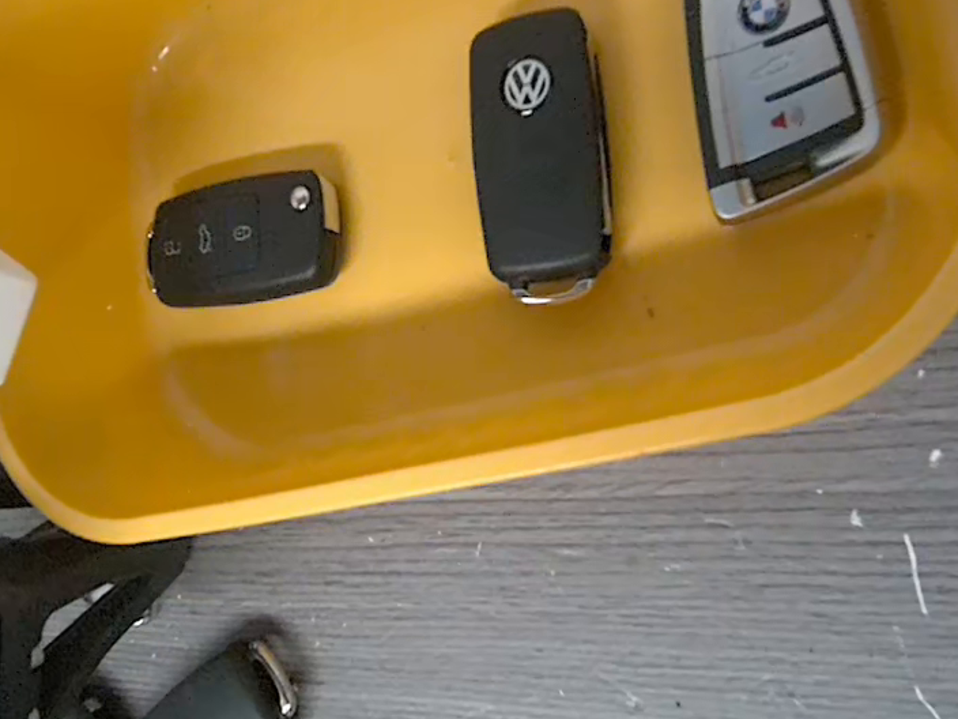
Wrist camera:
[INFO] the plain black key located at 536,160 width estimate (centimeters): 3
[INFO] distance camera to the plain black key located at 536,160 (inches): 9
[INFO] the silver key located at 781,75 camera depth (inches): 8
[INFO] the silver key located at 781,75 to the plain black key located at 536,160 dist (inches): 2
